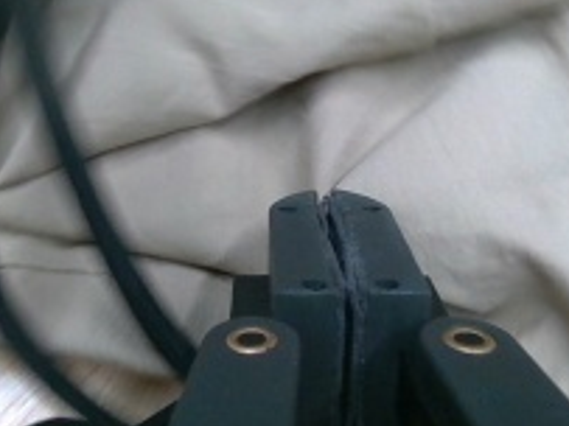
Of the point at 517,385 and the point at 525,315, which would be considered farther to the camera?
the point at 525,315

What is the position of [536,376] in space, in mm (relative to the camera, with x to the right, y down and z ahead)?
(28, 18, 68)

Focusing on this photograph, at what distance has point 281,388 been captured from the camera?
0.215ft

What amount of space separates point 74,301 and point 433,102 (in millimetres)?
111

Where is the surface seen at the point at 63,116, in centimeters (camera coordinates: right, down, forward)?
(-4.6, -2.0, 12.4)

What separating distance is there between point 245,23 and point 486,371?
11.7cm

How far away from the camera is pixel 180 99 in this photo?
156 millimetres

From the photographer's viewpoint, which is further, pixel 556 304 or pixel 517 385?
pixel 556 304

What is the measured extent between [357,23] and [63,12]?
0.261 feet

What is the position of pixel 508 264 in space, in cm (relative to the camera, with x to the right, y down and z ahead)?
(5.5, 1.3, 15.2)

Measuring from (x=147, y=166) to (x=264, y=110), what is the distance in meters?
0.036

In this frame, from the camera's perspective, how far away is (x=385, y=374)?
3.33 inches

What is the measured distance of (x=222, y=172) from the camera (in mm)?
162

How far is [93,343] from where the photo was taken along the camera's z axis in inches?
5.92

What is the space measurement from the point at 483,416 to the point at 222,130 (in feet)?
0.390

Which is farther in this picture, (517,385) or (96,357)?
(96,357)

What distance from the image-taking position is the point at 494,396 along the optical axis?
64 mm

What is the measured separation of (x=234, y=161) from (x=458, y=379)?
10.7 centimetres

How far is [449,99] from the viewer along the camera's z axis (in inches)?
6.73

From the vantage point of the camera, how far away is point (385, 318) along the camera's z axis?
0.274 ft

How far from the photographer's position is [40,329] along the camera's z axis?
15.1 cm
